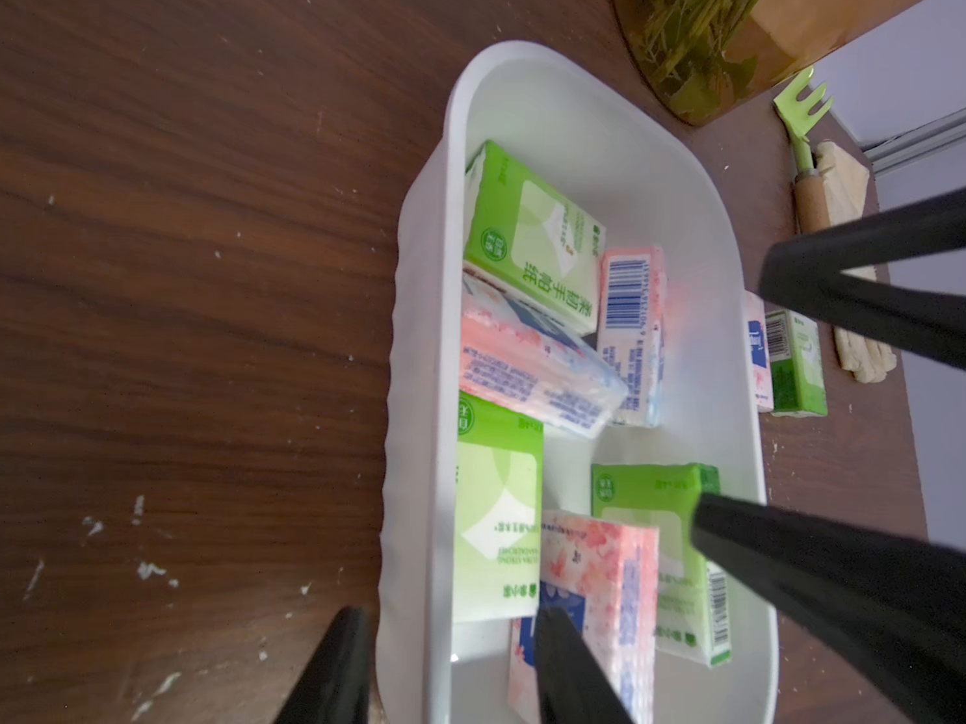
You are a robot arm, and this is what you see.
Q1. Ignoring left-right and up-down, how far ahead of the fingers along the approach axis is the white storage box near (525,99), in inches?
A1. ~5.2 in

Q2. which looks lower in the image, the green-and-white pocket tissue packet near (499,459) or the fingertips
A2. The fingertips

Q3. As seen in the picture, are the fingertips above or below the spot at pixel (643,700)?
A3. Above

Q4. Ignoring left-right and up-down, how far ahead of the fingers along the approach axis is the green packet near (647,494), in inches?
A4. ~3.6 in

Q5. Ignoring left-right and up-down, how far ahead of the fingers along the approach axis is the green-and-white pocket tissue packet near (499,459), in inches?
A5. ~2.6 in

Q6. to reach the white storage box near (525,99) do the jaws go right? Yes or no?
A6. Yes

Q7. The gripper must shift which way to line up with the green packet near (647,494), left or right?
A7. Right

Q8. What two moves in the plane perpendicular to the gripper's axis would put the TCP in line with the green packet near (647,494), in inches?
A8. Right: 3.3 in, down: 2.0 in

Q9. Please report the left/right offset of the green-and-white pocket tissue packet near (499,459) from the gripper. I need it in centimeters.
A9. Right: 1.3 cm

